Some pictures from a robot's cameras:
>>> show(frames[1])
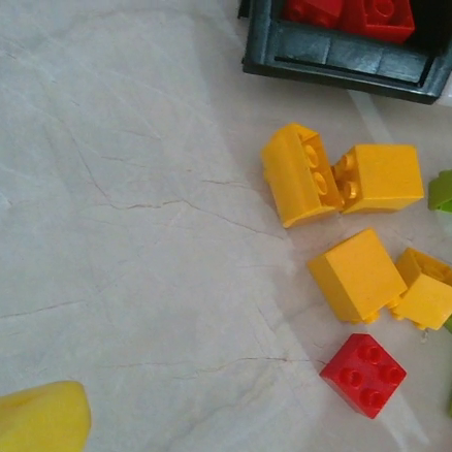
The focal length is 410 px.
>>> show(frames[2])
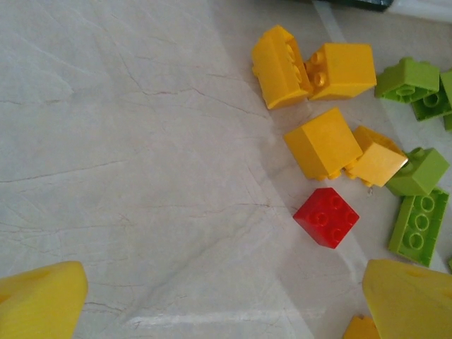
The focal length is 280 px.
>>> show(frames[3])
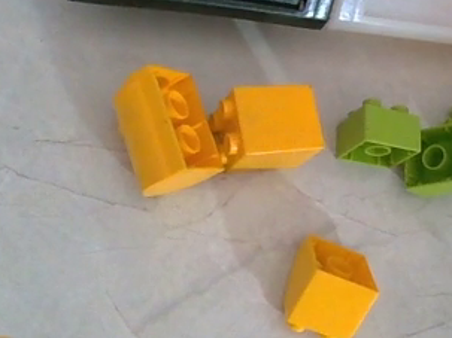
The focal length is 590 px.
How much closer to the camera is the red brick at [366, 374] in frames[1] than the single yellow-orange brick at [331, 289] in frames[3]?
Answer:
4.2 cm.
